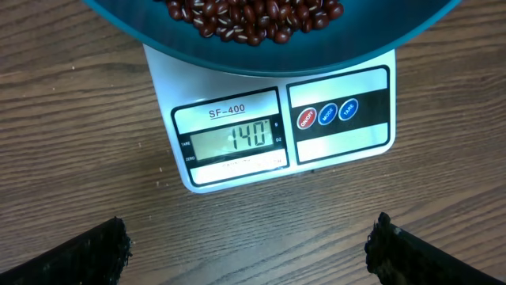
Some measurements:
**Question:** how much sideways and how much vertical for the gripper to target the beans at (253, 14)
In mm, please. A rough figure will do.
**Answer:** Move the gripper 0 millimeters to the right and 74 millimeters up.

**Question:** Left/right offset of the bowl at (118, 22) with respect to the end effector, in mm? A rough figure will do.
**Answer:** 39 millimeters to the left, approximately.

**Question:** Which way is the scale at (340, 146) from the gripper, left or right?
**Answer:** Right, judging by the image.

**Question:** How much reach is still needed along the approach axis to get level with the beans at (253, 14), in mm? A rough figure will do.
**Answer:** 72 millimeters ahead.

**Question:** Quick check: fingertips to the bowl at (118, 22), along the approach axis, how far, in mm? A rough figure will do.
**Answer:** Roughly 12 millimeters ahead of the tips.

